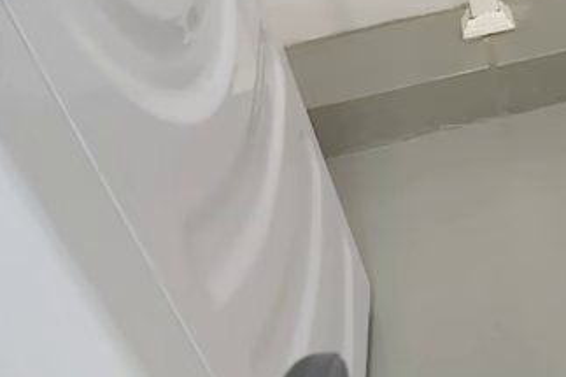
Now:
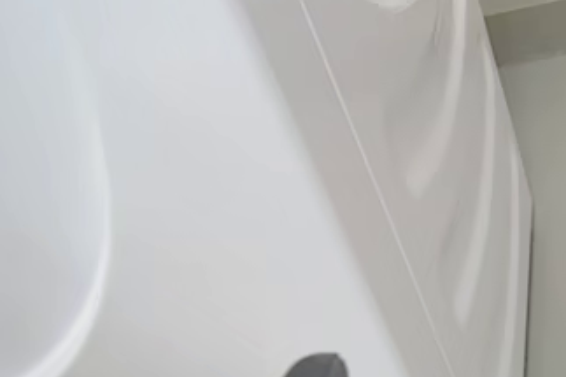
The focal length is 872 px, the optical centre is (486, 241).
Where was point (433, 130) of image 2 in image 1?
[242, 236]
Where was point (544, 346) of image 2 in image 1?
out of view
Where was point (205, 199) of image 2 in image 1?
out of view
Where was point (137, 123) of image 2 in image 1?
out of view
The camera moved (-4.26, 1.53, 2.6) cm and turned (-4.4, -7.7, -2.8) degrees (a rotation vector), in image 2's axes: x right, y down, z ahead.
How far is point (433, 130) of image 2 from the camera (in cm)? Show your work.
Same point in image 1: (242, 236)
Lens distortion: small
Without the rotation = (242, 236) rotated by (4.4, 7.7, 2.8) degrees = (366, 161)
Shift in x = 366 - 433 = -67 px
Pixels from centre = 366 - 486 = -120 px
Depth = (focal length * move right - pixels from centre * move ahead) / shift = (872 * (-4.26) - (-120) * 2.6) / (-67) = (-3714.72 - (-312)) / (-67) = -3402.72 / (-67) = 50.8 cm
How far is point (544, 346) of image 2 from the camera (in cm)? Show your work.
Same point in image 1: out of view, so can't triangulate
Depth by eye: about 70.2 cm
